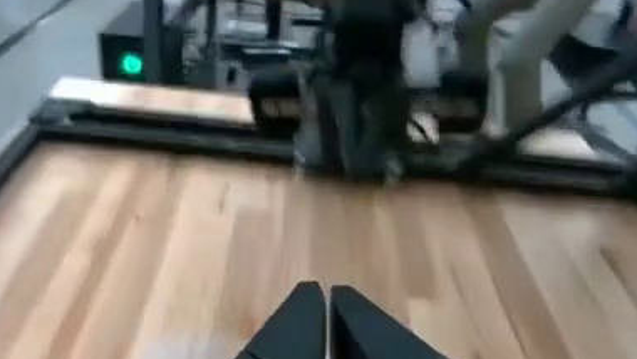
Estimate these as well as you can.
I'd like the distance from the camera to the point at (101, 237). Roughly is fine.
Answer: 50 centimeters
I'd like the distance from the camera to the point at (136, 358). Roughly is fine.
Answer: 39 centimeters
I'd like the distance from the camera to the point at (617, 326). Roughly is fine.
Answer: 50 centimeters
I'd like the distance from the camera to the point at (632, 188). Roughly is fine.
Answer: 69 centimeters
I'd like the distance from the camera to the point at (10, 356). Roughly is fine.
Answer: 38 centimeters
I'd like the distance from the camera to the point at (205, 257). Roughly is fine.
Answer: 50 centimeters
